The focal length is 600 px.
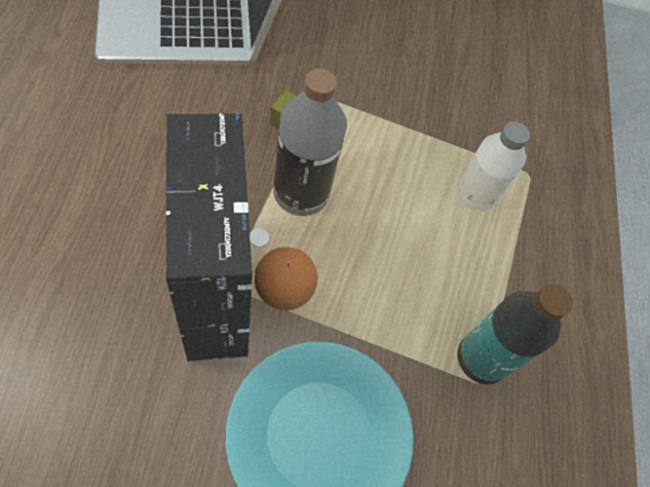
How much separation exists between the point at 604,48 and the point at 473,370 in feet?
1.976

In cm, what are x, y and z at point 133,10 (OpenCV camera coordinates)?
(-26.3, -32.2, 83.4)

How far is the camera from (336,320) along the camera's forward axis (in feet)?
2.222

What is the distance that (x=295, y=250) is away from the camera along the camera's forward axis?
647 mm

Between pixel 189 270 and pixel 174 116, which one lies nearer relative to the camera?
pixel 189 270

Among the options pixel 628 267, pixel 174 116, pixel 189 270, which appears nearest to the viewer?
pixel 189 270

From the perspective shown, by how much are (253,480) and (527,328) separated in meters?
0.296

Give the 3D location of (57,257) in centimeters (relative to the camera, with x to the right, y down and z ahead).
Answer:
(-29.5, 1.6, 67.0)

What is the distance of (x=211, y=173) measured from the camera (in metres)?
0.491

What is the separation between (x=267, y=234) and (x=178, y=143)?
0.231 metres

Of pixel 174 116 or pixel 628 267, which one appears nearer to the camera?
pixel 174 116

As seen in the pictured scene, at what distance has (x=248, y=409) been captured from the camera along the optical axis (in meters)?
0.609

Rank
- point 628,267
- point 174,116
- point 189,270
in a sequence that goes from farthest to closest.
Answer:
point 628,267
point 174,116
point 189,270

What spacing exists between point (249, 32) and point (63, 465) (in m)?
0.580

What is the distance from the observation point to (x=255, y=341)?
2.151ft

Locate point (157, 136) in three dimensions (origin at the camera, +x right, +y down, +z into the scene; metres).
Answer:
(-0.211, -0.134, 0.759)

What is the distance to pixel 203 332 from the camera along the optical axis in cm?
56.0

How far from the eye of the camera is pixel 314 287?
645mm

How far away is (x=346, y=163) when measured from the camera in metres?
0.777

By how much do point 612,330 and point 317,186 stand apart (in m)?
0.393

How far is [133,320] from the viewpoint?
64.9cm

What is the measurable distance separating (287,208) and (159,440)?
0.966 ft
